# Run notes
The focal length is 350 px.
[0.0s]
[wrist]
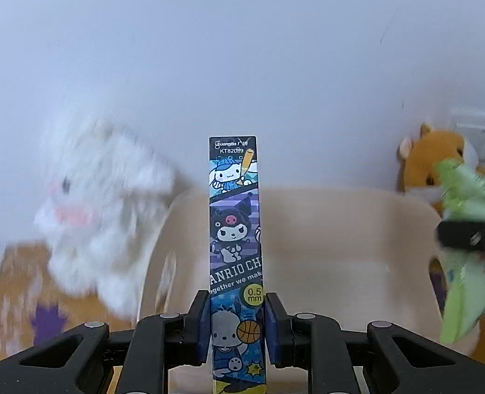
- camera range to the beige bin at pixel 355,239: 39.7 centimeters
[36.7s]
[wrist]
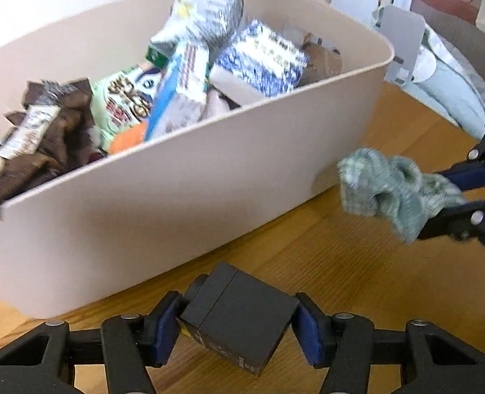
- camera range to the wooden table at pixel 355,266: 22.6 centimeters
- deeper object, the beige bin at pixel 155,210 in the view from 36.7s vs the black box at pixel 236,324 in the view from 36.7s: the beige bin
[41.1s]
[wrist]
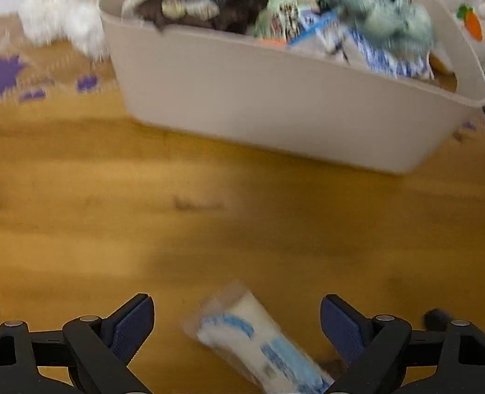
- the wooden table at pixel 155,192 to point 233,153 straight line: 7.3 centimeters
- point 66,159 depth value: 27.1 centimeters
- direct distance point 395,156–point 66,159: 27.9 centimeters
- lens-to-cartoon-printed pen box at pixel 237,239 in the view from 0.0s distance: 13.5 centimeters
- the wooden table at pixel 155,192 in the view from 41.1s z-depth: 26.4 centimeters
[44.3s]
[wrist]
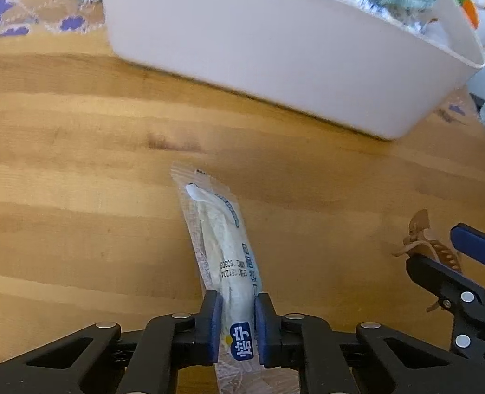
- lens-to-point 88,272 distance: 18.5 centimeters
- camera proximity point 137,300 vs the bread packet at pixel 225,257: the bread packet at pixel 225,257
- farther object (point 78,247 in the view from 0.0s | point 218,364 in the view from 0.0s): point 78,247 in the view from 0.0s
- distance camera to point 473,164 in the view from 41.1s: 32.5 centimeters
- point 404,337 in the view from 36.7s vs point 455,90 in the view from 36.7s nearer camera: point 404,337 in the view from 36.7s
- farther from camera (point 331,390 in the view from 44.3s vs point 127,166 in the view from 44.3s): point 127,166 in the view from 44.3s
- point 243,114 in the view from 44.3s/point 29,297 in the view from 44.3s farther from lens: point 243,114 in the view from 44.3s
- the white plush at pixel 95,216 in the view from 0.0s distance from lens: 34.1 centimeters
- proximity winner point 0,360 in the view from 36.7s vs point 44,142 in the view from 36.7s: point 0,360 in the view from 36.7s
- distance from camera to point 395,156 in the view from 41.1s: 26.8 centimeters
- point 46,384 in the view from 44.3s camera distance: 5.8 centimeters
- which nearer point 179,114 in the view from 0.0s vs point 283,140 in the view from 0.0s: point 179,114 in the view from 0.0s
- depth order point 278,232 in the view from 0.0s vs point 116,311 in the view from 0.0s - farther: point 278,232 in the view from 0.0s
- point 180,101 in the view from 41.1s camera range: 25.4 centimeters
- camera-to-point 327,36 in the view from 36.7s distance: 24.5 centimeters
